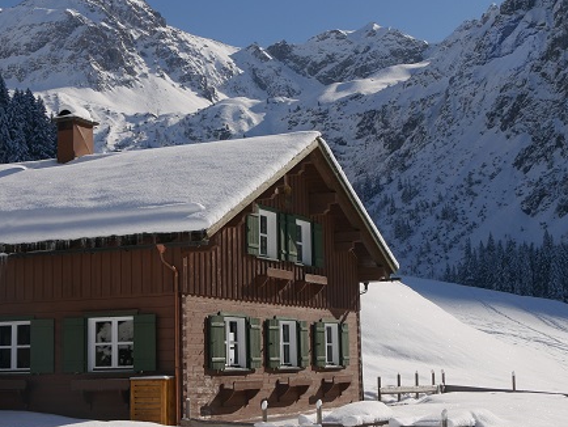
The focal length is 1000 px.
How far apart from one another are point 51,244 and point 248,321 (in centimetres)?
498

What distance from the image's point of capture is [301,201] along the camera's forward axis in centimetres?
2558

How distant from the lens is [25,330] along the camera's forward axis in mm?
20874

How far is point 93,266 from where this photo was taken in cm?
2006

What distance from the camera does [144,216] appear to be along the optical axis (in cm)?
1944

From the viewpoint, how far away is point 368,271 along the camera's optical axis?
29471 mm

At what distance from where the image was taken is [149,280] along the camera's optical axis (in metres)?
19.7

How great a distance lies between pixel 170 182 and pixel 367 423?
6537mm

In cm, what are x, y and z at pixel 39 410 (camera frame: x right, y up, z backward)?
(-494, -399, -2026)

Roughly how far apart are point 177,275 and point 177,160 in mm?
4712

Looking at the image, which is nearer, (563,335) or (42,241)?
(42,241)

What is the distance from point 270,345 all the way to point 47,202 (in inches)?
236

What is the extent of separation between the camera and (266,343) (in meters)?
23.1

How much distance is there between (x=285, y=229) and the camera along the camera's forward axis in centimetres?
2426

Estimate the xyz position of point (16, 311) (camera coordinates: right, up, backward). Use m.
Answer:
(-5.53, -2.01, -20.64)

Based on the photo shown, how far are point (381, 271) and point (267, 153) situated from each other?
7862 millimetres

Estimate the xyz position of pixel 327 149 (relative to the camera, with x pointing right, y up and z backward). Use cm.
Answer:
(109, 157, -2473)

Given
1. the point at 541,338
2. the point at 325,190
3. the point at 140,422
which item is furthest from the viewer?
the point at 541,338

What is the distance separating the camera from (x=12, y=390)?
67.1 ft

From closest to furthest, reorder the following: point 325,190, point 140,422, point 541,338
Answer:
point 140,422, point 325,190, point 541,338

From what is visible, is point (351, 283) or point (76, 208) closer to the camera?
point (76, 208)

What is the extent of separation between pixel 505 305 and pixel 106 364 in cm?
4908

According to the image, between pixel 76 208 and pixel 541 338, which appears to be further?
pixel 541 338
